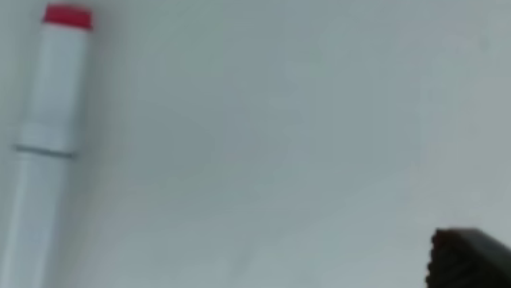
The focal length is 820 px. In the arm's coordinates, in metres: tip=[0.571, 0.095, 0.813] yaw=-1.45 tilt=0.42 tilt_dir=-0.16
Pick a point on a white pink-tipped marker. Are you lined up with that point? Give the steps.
White pink-tipped marker: at (49, 162)
Going straight down, the gripper lands at: (114, 177)
Error right in the picture ≈ -0.016 m
Error up in the picture ≈ 0.006 m
Picture right, in the arm's axes = (cos(yaw), sin(yaw)) = (cos(-1.45), sin(-1.45)) = (0.121, -0.993)
Picture up, in the arm's axes = (-sin(yaw), cos(yaw)) = (0.993, 0.121)
Move = error right × picture right + error up × picture up = -0.016 × (0.121, -0.993) + 0.006 × (0.993, 0.121) = (0.004, 0.017) m
Target = tip + move = (0.571, 0.095) + (0.004, 0.017) = (0.575, 0.112) m
Distance to move = √(0.004² + 0.017²) = 0.017 m
Lined up (within 0.02 m)? 0.017 < 0.02, so yes
